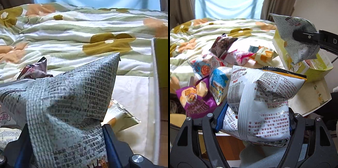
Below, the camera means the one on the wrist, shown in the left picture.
1. What is the direct line distance between the spot at <125, 133> and the flowered quilt at <66, 32>? Measure in mm.
Approx. 746 mm
2. What is the true 3D distance from the spot at <123, 27> to the spot at <128, 42>? Measure in mm.
Approx. 161 mm
3. Give me the depth of the spot at <79, 154>. Measure in mm.
Approx. 76 mm
4. What's the range from the camera to the flowered quilt at <66, 32>? Measure in mm.
Approx. 894 mm
